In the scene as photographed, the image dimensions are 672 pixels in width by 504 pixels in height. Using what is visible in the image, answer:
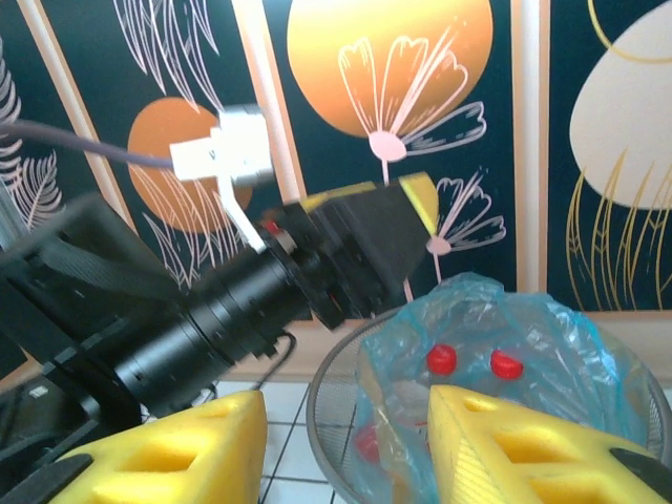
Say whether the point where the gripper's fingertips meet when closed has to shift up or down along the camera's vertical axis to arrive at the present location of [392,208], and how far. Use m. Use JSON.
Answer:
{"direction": "up", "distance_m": 0.059}

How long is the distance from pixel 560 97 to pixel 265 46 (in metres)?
0.396

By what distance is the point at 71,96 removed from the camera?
67.9cm

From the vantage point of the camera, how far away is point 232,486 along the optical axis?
0.224 feet

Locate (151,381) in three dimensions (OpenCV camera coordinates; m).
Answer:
(-0.096, 0.065, 0.215)

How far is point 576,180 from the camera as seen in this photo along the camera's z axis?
55.6 centimetres

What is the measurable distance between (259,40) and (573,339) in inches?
20.87

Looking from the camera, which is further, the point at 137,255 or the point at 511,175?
the point at 511,175

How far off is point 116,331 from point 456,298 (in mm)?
338

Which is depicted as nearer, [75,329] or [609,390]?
[75,329]

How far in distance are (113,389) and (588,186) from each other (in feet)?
1.948

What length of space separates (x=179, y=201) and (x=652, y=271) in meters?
0.748

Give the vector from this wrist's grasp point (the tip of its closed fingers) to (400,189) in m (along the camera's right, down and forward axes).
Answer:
(0.031, -0.069, 0.119)

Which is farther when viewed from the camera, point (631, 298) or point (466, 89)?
point (631, 298)

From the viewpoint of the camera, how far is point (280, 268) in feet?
0.749

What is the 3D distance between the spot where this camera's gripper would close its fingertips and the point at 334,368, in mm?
294

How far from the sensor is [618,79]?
494 millimetres

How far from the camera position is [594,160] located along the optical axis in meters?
0.540

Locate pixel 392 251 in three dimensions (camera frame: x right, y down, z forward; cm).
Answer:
(2.9, -0.3, 21.1)

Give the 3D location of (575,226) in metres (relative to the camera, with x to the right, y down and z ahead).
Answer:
(0.340, -0.043, 0.583)

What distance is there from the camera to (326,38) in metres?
0.551

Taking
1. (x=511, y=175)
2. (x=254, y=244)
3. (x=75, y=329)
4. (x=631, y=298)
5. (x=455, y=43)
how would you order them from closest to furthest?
1. (x=75, y=329)
2. (x=254, y=244)
3. (x=455, y=43)
4. (x=511, y=175)
5. (x=631, y=298)

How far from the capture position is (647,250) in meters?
0.575

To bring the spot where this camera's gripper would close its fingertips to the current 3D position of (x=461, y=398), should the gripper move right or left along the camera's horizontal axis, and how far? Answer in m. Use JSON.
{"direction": "right", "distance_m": 0.023}

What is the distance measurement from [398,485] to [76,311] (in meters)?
0.243

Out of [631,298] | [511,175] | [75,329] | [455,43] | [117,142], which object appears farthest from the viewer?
[117,142]

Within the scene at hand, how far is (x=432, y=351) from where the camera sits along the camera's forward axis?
411 millimetres
